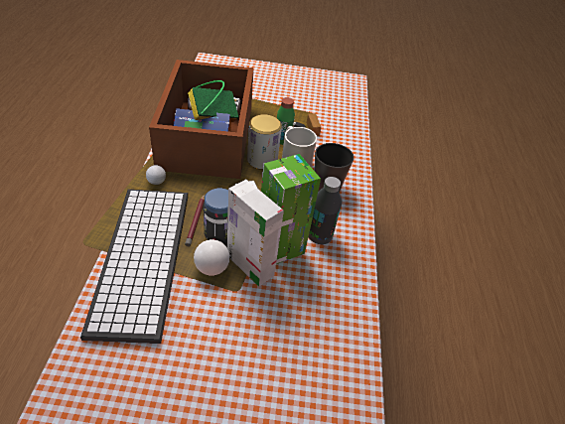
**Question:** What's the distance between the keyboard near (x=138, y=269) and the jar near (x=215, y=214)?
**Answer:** 17.5 centimeters

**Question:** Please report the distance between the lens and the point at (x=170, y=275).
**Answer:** 84.5 centimeters

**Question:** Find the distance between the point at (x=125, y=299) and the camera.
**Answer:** 79.7 centimeters

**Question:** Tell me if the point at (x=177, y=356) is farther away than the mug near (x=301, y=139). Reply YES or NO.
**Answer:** NO

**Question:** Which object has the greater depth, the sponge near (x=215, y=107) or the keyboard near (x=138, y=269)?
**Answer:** the sponge

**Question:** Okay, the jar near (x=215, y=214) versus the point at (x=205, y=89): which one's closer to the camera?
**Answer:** the jar near (x=215, y=214)

